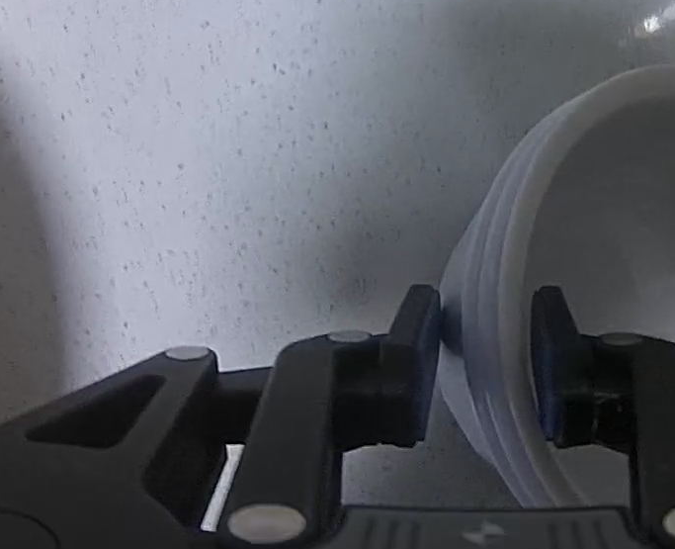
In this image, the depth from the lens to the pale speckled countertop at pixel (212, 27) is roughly 0.195 meters.
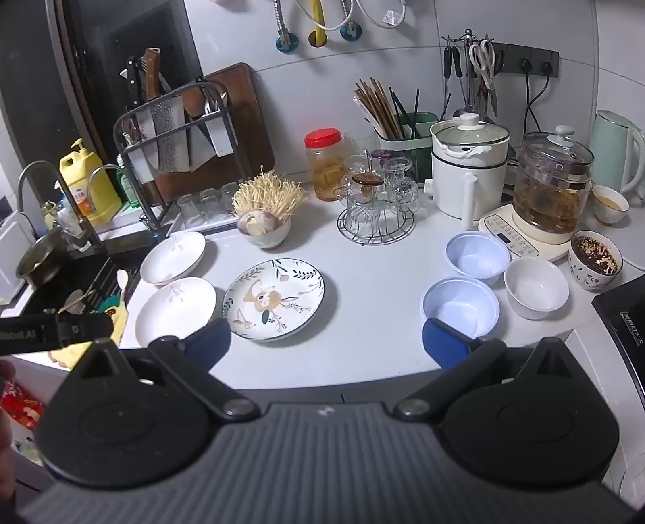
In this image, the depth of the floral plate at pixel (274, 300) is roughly 0.520 meters.
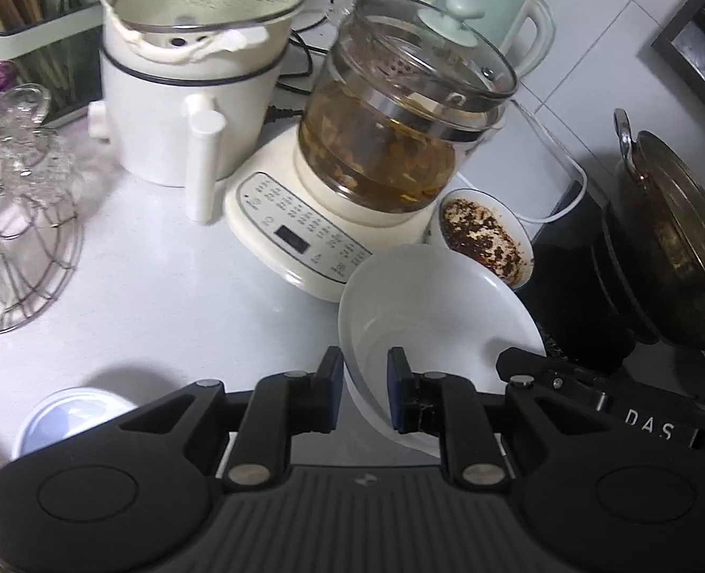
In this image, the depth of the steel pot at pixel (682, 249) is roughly 0.320 meters.
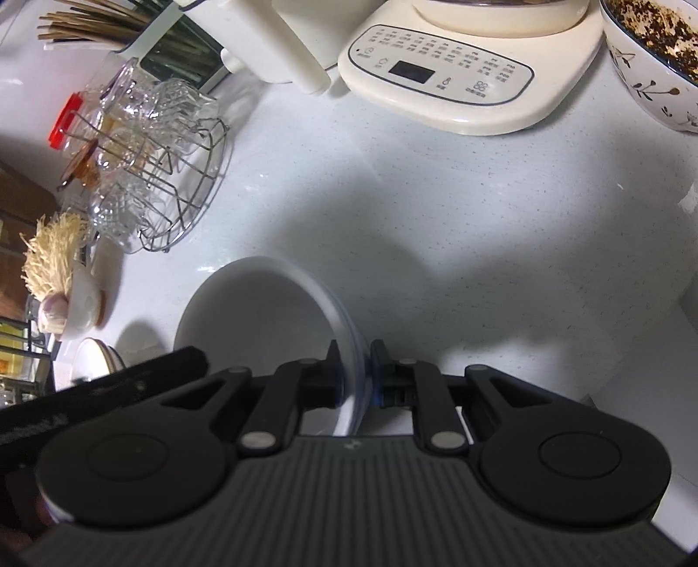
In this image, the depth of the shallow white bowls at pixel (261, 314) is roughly 0.172 meters.
